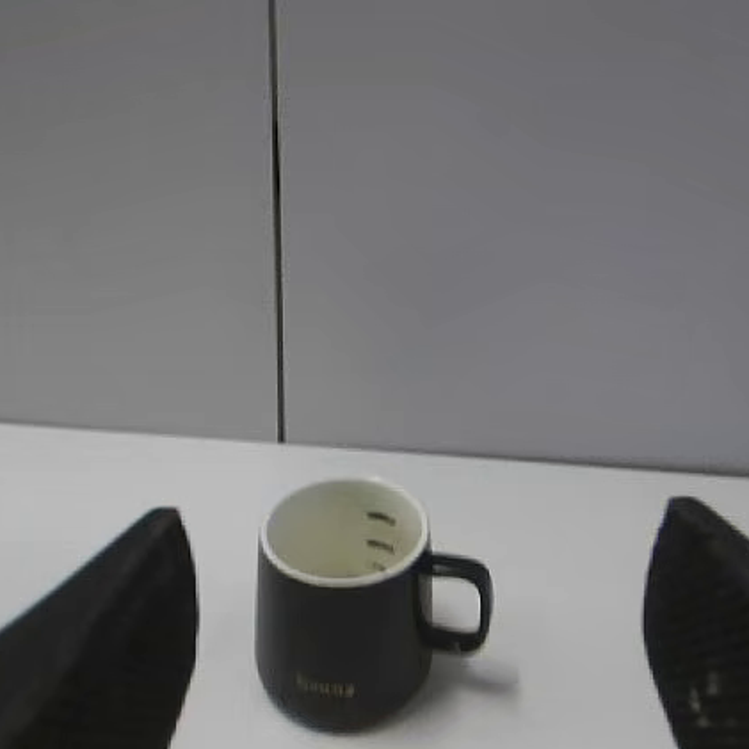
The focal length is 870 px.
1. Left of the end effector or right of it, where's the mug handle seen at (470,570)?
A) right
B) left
A) right
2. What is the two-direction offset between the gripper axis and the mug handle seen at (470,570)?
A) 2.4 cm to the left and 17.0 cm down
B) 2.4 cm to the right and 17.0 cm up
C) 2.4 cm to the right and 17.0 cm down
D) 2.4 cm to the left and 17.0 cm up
C) 2.4 cm to the right and 17.0 cm down
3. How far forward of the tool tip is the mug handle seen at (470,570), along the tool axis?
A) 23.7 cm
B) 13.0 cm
A) 23.7 cm
